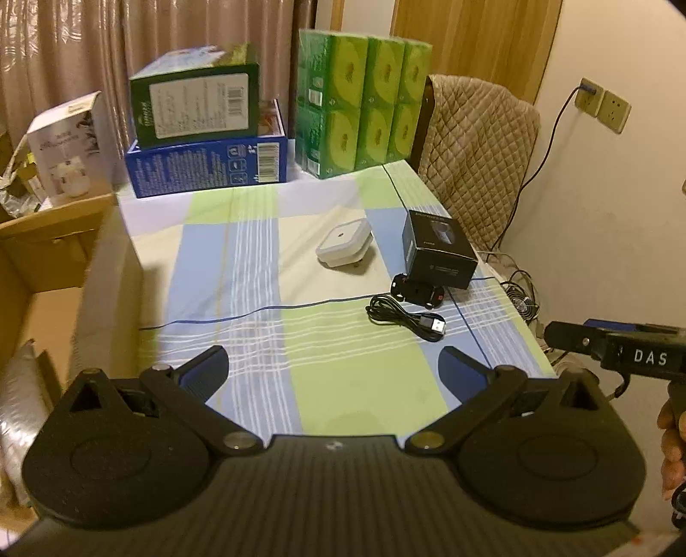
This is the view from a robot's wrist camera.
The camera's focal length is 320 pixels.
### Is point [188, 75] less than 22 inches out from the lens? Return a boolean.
true

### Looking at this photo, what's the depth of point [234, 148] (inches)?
18.5

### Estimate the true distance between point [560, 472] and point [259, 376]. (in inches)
11.6

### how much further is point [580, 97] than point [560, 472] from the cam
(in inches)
20.5

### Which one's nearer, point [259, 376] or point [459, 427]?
point [459, 427]

